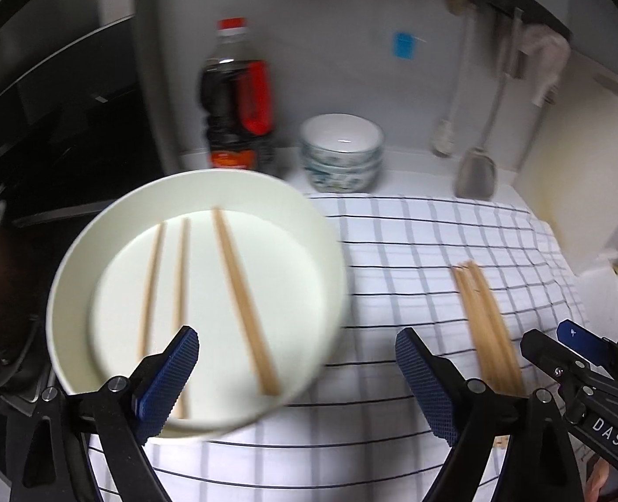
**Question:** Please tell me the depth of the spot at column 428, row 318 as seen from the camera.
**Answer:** 27.5 cm

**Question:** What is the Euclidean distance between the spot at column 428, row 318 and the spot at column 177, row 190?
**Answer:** 33.3 cm

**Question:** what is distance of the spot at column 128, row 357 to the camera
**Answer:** 19.8 cm

